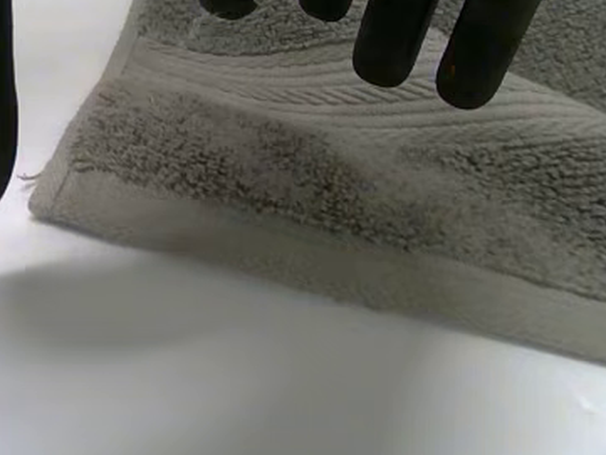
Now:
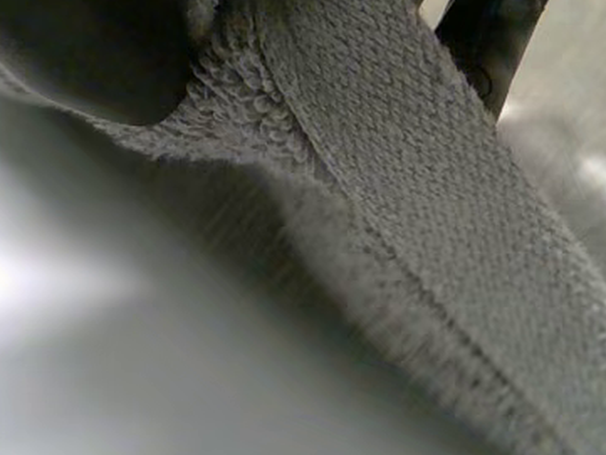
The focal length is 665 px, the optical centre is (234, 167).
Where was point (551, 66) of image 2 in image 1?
out of view
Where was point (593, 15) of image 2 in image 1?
out of view
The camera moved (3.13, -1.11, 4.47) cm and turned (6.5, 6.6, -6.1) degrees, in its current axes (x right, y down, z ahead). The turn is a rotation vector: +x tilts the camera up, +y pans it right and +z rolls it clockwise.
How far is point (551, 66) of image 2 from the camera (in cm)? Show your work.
Same point in image 1: out of view, so can't triangulate
Depth ≈ 68.6 cm
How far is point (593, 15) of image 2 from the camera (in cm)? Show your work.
Same point in image 1: out of view, so can't triangulate
Depth ≈ 65.7 cm
